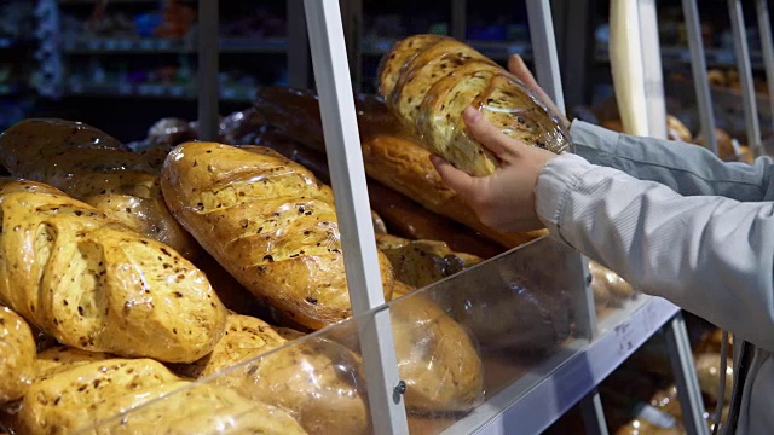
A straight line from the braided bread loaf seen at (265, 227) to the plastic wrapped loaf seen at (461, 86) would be 30 centimetres long.
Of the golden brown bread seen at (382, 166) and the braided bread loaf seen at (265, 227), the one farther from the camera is the golden brown bread.
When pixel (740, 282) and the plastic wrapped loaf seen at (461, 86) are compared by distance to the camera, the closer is pixel (740, 282).
